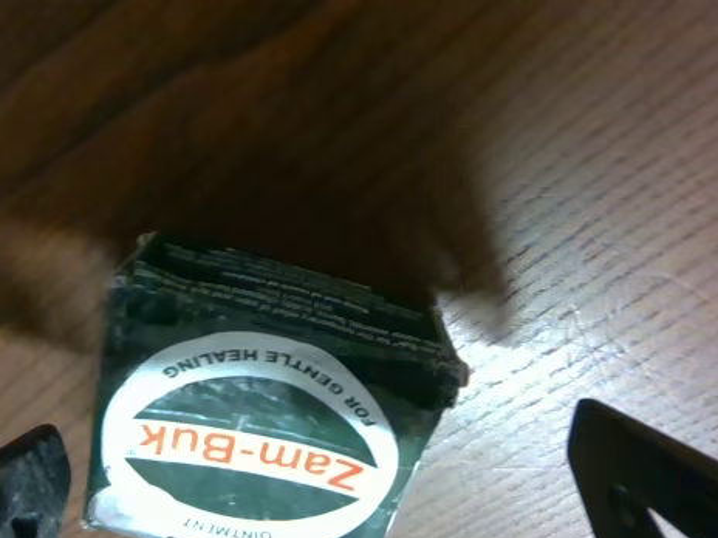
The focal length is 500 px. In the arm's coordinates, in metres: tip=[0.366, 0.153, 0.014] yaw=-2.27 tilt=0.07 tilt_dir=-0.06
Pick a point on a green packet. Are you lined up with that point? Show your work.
Green packet: pixel (280, 376)
Spot straight below the gripper: (303, 460)
Error right in the image ≈ -0.004 m
Error up in the image ≈ 0.019 m
Image right, in the arm's axes = (cos(yaw), sin(yaw)) = (cos(-2.27), sin(-2.27)) = (-0.644, -0.765)
Image up, in the arm's axes = (-sin(yaw), cos(yaw)) = (0.765, -0.644)
Move = error right * image right + error up * image up = -0.004 * (-0.644, -0.765) + 0.019 * (0.765, -0.644) = (0.017, -0.009) m
Goal = tip + move = (0.366, 0.153) + (0.017, -0.009) = (0.383, 0.144) m
Distance to move = sqrt(0.017^2 + (-0.009)^2) = 0.019 m
Lined up (within 0.02 m)? 0.019 < 0.02, so yes
